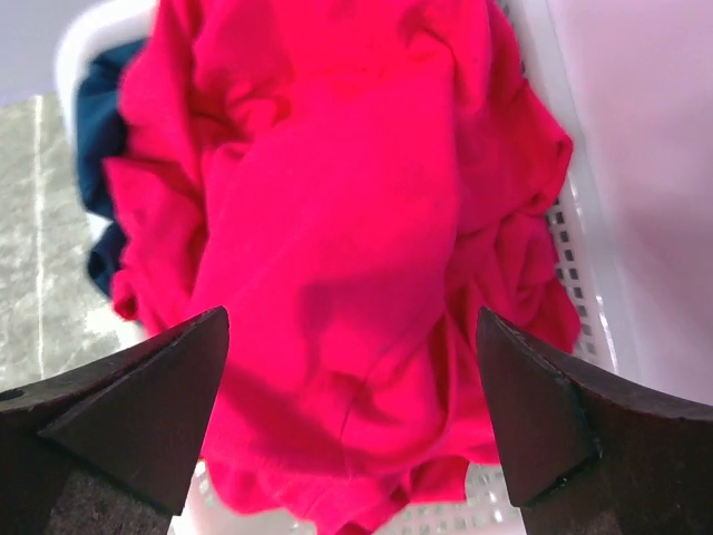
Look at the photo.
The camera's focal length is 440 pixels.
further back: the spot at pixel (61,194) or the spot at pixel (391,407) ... the spot at pixel (61,194)
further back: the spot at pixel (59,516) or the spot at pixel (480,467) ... the spot at pixel (480,467)
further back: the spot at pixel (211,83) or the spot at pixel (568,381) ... the spot at pixel (211,83)
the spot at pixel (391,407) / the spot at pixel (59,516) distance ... 13.1 cm
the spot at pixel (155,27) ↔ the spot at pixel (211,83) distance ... 3.5 cm
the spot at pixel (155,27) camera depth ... 20.8 cm
